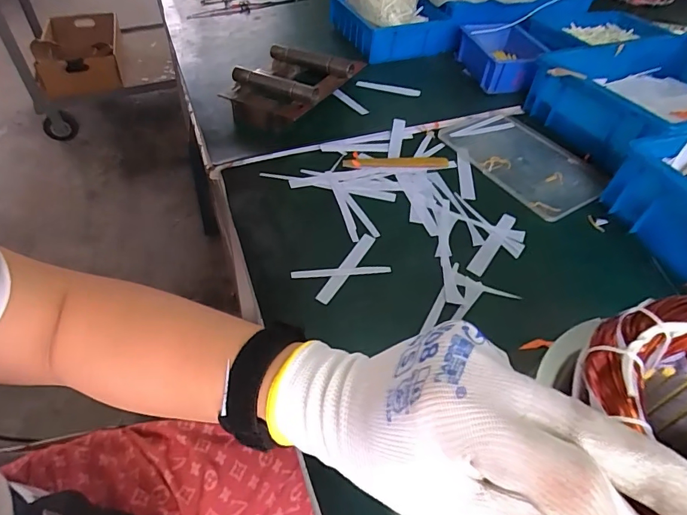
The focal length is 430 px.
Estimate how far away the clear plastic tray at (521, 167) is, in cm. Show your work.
Edges: (468, 118), (585, 205)
True size ≈ 18.5 cm
Apparent size = sqrt((585 - 468)^2 + (205 - 118)^2) = 146 px
Distance = focal length * true size / apparent size = 430 * 18.5 / 146 = 54.5 cm
